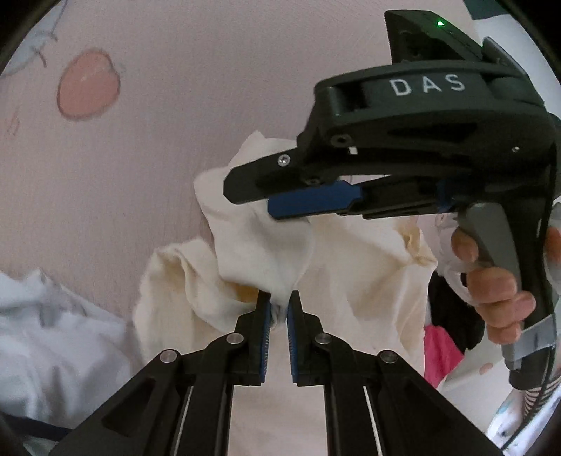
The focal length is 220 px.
the depth at point 336,192? Reply in plain English.
That's 10.7cm.
So how far away from us is point 215,349 in this picture? Reply in plain English.
7.1cm from the camera.
how far away is point 179,280 from the camera in this shot
Reply in plain English.
Around 12.8cm.
What's the z-distance of point 207,292 from the camera? Reply in plain English.
That's 12.4cm.
I want to know how far point 240,187 is from the camera. Reply in plain English.
Approximately 9.2cm.
